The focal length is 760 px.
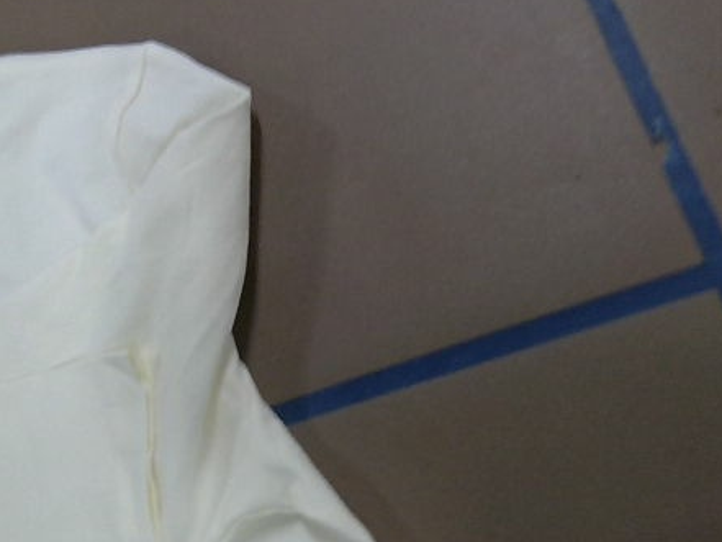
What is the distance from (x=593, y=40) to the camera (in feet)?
0.997

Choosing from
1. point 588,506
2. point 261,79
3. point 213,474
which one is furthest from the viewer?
point 261,79

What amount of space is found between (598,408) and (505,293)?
0.175 feet

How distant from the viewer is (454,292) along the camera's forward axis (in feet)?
0.968

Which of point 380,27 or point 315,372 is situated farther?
point 380,27

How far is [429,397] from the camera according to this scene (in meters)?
0.288

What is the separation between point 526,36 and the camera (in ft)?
1.022

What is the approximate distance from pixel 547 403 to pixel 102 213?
217mm

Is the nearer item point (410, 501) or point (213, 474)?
point (410, 501)

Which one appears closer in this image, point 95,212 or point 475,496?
point 475,496

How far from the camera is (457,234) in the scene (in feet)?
0.985

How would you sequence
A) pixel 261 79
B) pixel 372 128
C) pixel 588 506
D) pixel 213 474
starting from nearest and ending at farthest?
pixel 588 506 → pixel 213 474 → pixel 372 128 → pixel 261 79

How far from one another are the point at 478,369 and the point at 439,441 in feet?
0.101

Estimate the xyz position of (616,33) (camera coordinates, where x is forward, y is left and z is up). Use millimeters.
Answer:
(302, -100, 93)

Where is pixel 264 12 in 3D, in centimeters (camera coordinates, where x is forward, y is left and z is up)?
(35.1, 4.5, 11.9)

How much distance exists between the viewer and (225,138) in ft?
1.045

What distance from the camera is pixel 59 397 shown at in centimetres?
33.4

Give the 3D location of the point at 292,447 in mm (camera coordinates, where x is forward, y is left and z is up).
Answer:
(293, 27, -69)

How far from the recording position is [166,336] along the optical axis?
0.318 metres

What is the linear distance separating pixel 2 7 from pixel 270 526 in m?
0.305

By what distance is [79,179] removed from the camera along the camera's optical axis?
361 millimetres

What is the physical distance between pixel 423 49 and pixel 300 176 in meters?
0.074

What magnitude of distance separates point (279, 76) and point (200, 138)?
0.166ft
